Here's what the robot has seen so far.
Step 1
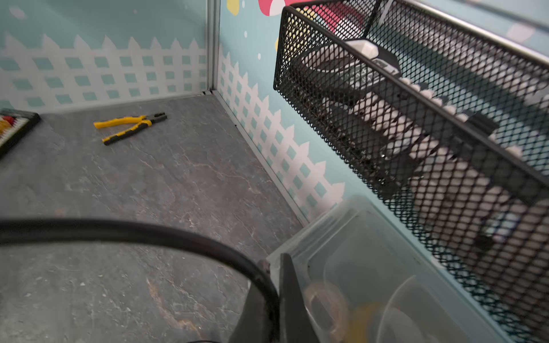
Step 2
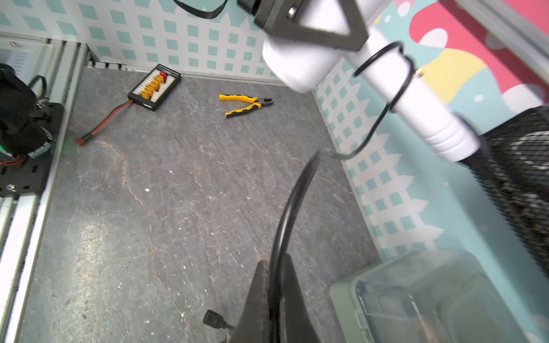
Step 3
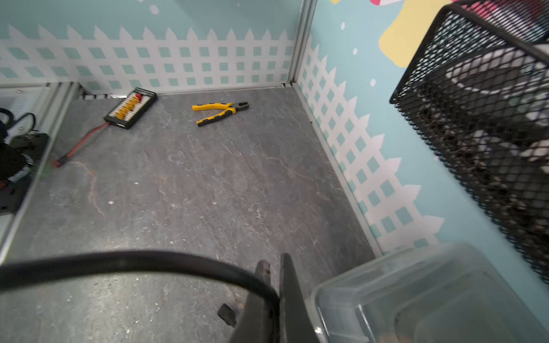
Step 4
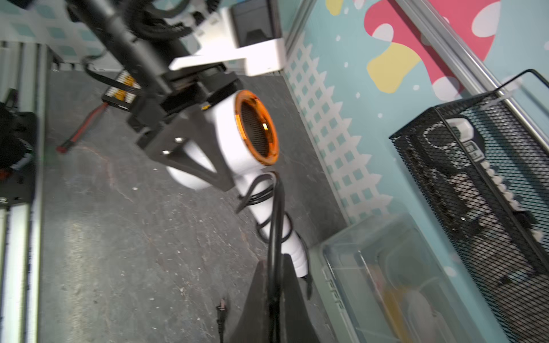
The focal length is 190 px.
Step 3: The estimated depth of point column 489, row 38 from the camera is 12.9 centimetres.
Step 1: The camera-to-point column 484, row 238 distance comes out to 12.3 centimetres.
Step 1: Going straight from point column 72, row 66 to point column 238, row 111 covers 47.2 centimetres.
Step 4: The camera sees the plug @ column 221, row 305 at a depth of 41.7 centimetres.
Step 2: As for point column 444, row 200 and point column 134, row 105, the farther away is point column 134, row 105.
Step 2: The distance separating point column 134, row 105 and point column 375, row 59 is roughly 54.6 centimetres.
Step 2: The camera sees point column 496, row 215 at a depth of 35.5 centimetres.
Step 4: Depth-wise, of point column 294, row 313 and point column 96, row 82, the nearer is point column 294, row 313.
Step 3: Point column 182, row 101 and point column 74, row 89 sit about 32.1 centimetres from each other.
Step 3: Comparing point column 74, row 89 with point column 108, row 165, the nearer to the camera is point column 108, row 165.
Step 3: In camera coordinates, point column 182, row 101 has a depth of 62.0 centimetres.
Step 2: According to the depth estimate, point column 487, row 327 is 28.8 centimetres from the camera.
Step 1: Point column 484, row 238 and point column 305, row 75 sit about 18.7 centimetres from each other.
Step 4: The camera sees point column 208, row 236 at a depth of 46.4 centimetres.
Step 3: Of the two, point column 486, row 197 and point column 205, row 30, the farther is point column 205, row 30.
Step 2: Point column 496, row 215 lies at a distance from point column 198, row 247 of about 57.3 centimetres.
